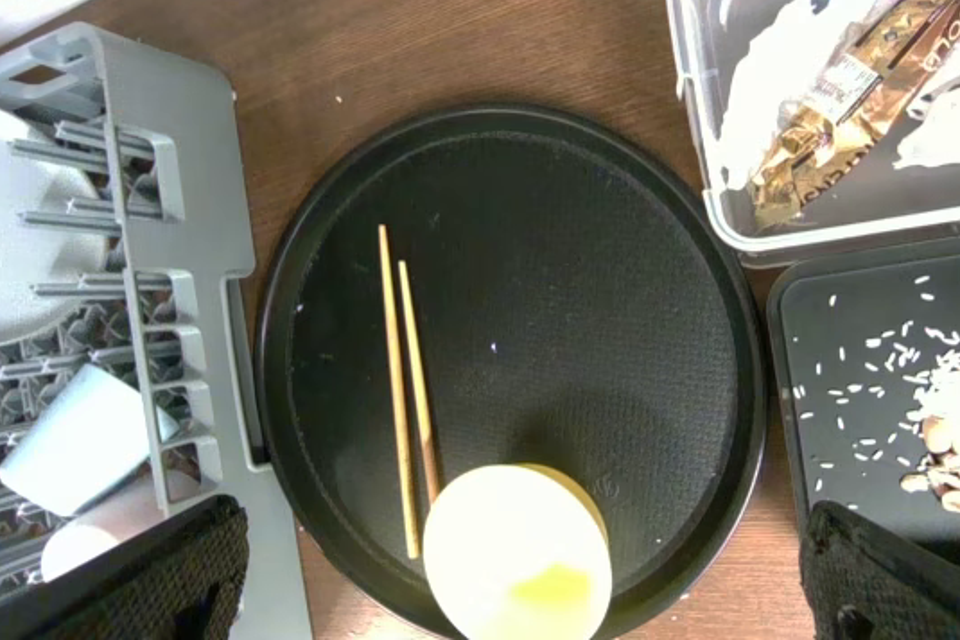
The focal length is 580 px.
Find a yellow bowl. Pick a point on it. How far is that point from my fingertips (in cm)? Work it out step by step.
Where the fingertips would meet: pixel (519, 529), depth ≈ 9.5 cm
Yellow bowl: pixel (515, 542), depth ≈ 36.4 cm
Ahead = object depth - fingertip depth = 36.4 - 9.5 = 26.9 cm
Right of the fingertips ≈ -0.3 cm
Down from the fingertips ≈ 10.7 cm
Total distance = √(ahead² + right² + down²) = √(26.9² + (-0.3)² + 10.7²) = 29.0 cm
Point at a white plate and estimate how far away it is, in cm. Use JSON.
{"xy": [9, 255], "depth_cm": 44.5}
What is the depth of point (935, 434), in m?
0.310
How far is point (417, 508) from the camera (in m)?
0.421
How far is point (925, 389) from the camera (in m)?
0.312
